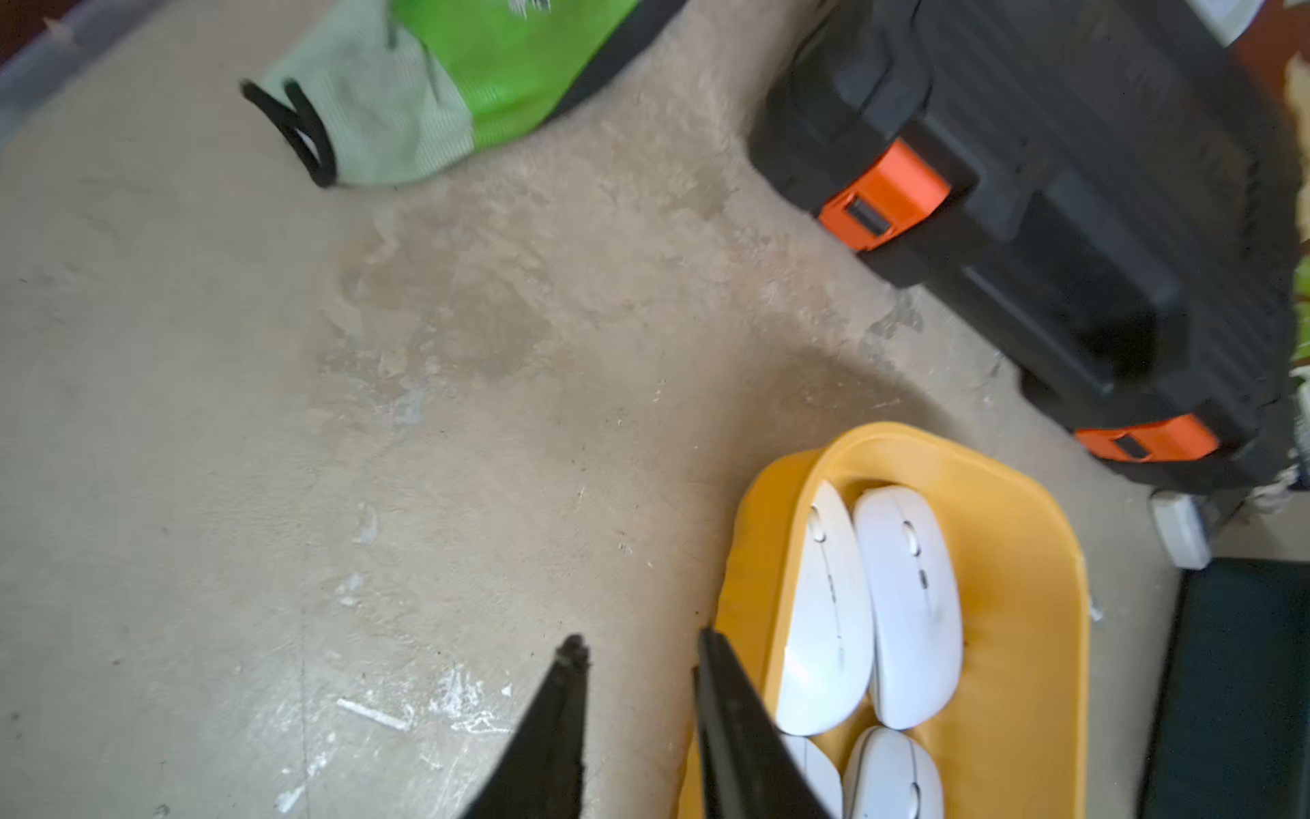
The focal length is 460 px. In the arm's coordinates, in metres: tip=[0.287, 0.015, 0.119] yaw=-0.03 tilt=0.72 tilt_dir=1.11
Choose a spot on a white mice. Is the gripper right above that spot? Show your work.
White mice: pixel (903, 547)
Going straight down, the gripper lands at: (562, 572)
Gap right in the picture ≈ 0.162 m
Gap up in the picture ≈ 0.006 m
Picture right, in the arm's axes = (cos(yaw), sin(yaw)) = (cos(-0.03), sin(-0.03)) = (1.000, -0.030)
Picture up, in the arm's axes = (-sin(yaw), cos(yaw)) = (0.030, 1.000)
Move = gap right · picture right + gap up · picture up = 0.162 · (1.000, -0.030) + 0.006 · (0.030, 1.000) = (0.162, 0.001) m
New position = tip + move = (0.287, 0.015) + (0.162, 0.001) = (0.449, 0.016) m
Length of the move = √(0.162² + 0.001²) = 0.162 m
Lined up (within 0.02 m)? 0.162 ≥ 0.02, so no
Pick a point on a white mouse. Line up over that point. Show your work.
White mouse: pixel (830, 638)
Going straight down, the gripper lands at: (562, 572)
Gap right in the picture ≈ 0.109 m
Gap up in the picture ≈ -0.026 m
Picture right, in the arm's axes = (cos(yaw), sin(yaw)) = (cos(-0.03), sin(-0.03)) = (1.000, -0.030)
Picture up, in the arm's axes = (-sin(yaw), cos(yaw)) = (0.030, 1.000)
Move = gap right · picture right + gap up · picture up = 0.109 · (1.000, -0.030) + (-0.026) · (0.030, 1.000) = (0.108, -0.029) m
New position = tip + move = (0.287, 0.015) + (0.108, -0.029) = (0.395, -0.014) m
Length of the move = √(0.108² + (-0.029)²) = 0.112 m
Already lined up (within 0.02 m)? 0.112 ≥ 0.02, so no
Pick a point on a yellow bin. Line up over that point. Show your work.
Yellow bin: pixel (1007, 738)
Going straight down, the gripper lands at: (562, 572)
Gap right in the picture ≈ 0.204 m
Gap up in the picture ≈ -0.076 m
Picture right, in the arm's axes = (cos(yaw), sin(yaw)) = (cos(-0.03), sin(-0.03)) = (1.000, -0.030)
Picture up, in the arm's axes = (-sin(yaw), cos(yaw)) = (0.030, 1.000)
Move = gap right · picture right + gap up · picture up = 0.204 · (1.000, -0.030) + (-0.076) · (0.030, 1.000) = (0.202, -0.082) m
New position = tip + move = (0.287, 0.015) + (0.202, -0.082) = (0.489, -0.067) m
Length of the move = √(0.202² + (-0.082)²) = 0.218 m
Already lined up (within 0.02 m)? 0.218 ≥ 0.02, so no
